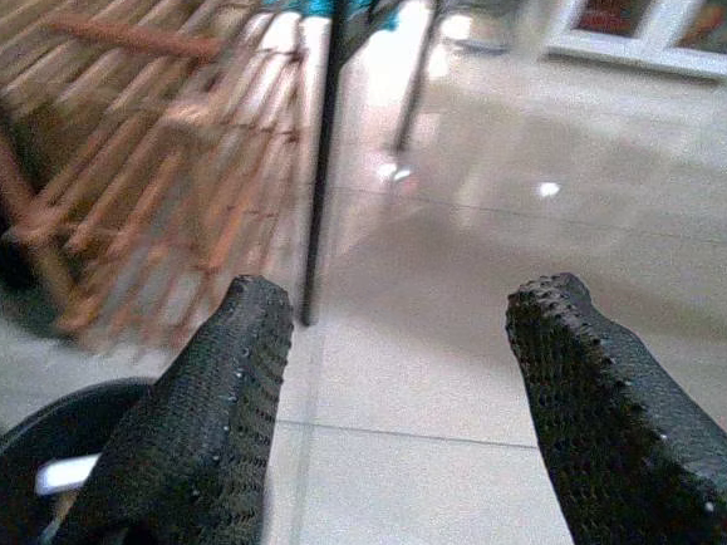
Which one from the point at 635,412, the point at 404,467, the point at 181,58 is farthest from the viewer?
the point at 404,467

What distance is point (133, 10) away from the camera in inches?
22.33

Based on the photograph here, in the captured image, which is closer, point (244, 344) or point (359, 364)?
point (244, 344)

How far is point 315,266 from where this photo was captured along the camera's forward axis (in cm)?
76.2

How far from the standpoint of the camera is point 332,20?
19.19 inches

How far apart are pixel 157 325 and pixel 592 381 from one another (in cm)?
84.6

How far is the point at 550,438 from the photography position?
3.24 inches

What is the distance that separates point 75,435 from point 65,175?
12.16 inches

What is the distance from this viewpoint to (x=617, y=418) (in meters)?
0.06

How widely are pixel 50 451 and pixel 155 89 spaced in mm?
370

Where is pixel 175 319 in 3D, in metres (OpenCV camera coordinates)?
(-0.314, 0.078, 0.844)

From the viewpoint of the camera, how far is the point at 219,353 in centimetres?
7.1

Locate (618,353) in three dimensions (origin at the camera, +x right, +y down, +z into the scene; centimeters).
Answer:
(3.6, 1.1, 7.1)

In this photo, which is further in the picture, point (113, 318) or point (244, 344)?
point (113, 318)

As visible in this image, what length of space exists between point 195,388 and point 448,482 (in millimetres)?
734

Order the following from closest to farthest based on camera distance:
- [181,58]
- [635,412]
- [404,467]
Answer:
[635,412] < [181,58] < [404,467]

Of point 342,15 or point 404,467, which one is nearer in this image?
point 342,15

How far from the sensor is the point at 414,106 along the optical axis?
3.799ft

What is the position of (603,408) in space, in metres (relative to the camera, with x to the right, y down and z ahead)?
(0.031, 0.018, 0.066)

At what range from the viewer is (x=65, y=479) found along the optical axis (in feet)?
1.50

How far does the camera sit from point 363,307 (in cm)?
90.4

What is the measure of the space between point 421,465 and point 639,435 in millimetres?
727

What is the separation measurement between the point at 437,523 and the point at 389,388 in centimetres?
20.5
